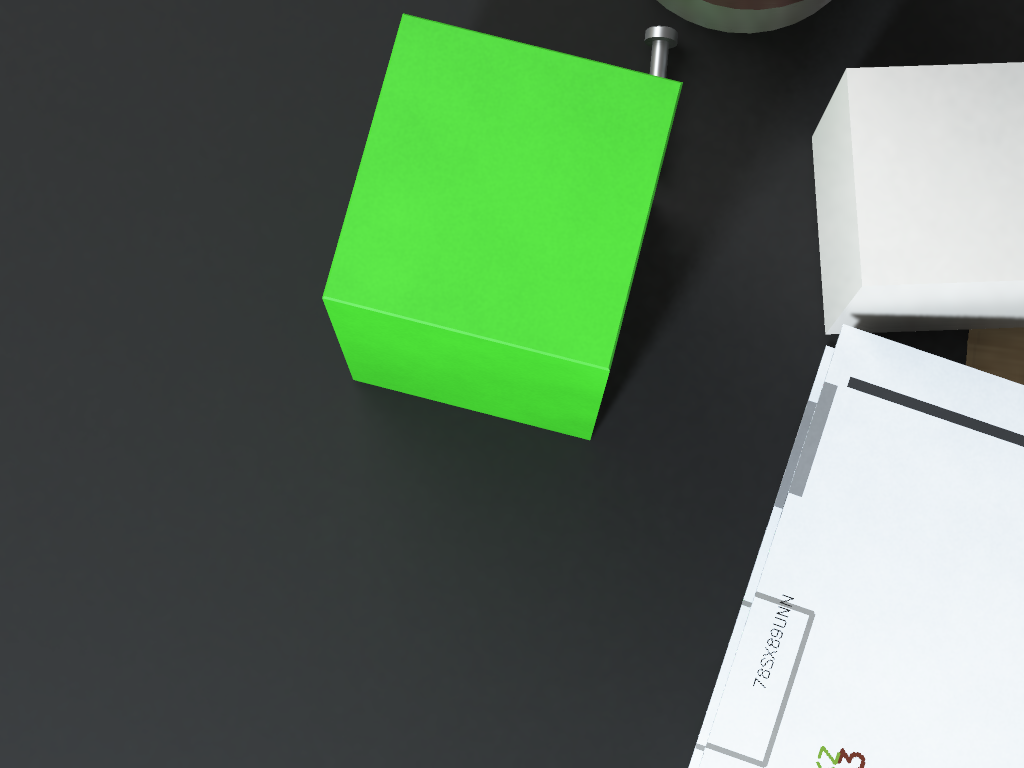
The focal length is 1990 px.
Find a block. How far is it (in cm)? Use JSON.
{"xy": [497, 224], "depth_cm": 37.3}
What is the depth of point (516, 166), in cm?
37.5
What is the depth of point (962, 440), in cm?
42.4
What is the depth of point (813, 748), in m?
0.41
